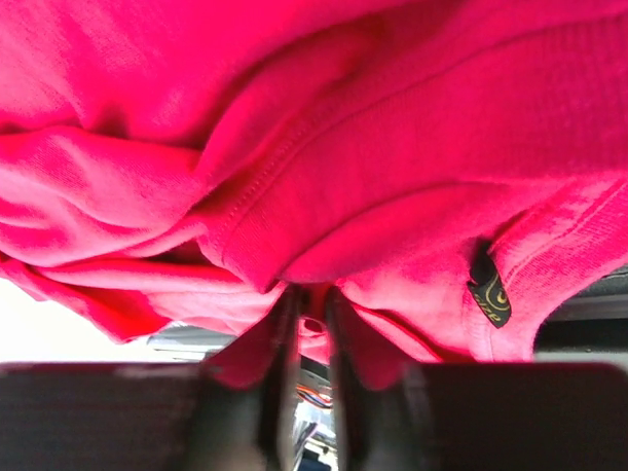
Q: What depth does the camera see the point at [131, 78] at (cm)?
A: around 9.3 cm
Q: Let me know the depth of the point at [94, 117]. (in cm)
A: around 10.6 cm
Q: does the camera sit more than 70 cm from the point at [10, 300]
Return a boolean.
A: false
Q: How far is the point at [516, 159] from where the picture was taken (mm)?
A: around 64 mm
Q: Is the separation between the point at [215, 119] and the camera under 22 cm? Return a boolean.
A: true
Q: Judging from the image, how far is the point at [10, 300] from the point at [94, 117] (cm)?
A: around 51.3 cm
